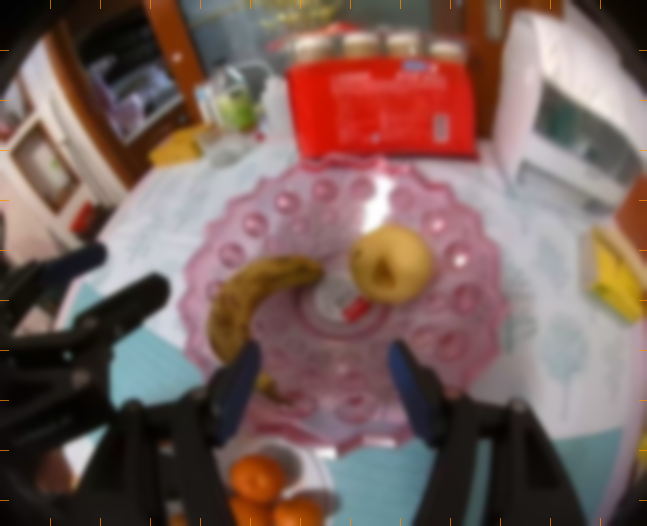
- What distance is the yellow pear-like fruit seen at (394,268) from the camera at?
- 19.0 cm
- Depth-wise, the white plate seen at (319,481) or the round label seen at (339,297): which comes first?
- The white plate
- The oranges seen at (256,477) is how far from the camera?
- 14.0 cm
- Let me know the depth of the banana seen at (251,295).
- 20.1 cm
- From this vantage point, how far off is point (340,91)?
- 26.6 cm
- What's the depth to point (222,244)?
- 23.4 cm
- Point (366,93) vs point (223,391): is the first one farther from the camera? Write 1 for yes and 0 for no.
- 1
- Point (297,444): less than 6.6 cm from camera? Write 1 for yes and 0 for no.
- 0
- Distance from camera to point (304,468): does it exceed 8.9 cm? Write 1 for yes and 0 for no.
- 1
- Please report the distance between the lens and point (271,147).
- 42.1 cm
